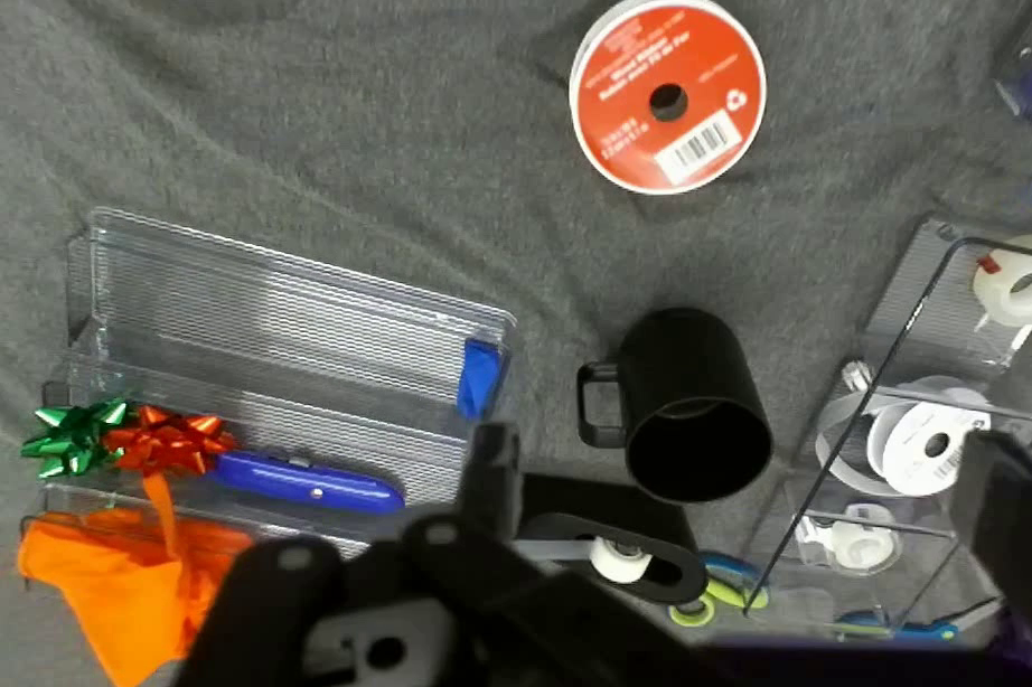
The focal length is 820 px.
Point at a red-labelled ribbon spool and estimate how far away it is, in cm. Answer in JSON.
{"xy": [666, 142], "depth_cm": 43.4}
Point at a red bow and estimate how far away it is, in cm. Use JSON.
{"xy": [169, 441], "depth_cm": 48.7}
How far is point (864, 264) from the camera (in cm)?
51.6
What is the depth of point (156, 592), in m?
0.47
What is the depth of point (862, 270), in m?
0.52
